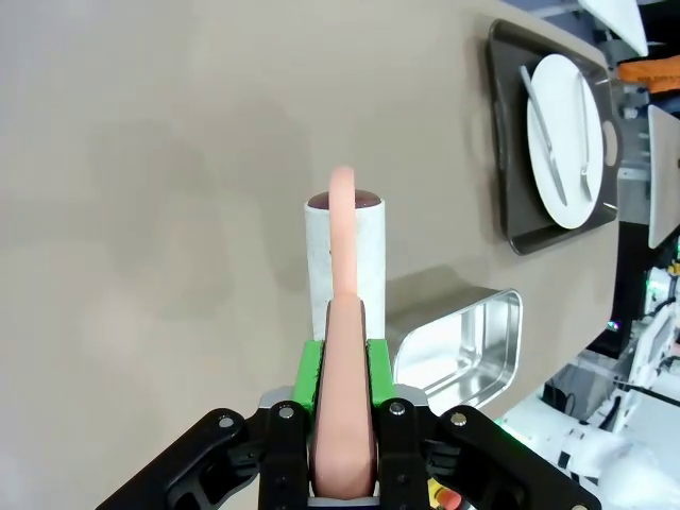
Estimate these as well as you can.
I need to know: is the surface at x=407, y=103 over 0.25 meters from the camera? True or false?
True
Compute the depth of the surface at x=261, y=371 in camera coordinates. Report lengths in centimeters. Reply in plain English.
From the viewpoint of this photo, the surface at x=261, y=371 is 31.1 centimeters away.
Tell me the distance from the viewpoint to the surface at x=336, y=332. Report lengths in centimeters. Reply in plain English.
Along the camera's viewing axis, the surface at x=336, y=332 is 14.4 centimeters out.
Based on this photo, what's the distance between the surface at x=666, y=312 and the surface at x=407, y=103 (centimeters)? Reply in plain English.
Measured point to point, the surface at x=666, y=312 and the surface at x=407, y=103 are 213.0 centimeters apart.
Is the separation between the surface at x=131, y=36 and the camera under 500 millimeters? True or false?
True
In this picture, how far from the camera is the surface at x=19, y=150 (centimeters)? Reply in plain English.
From where the picture was taken, the surface at x=19, y=150 is about 19.1 centimeters away.
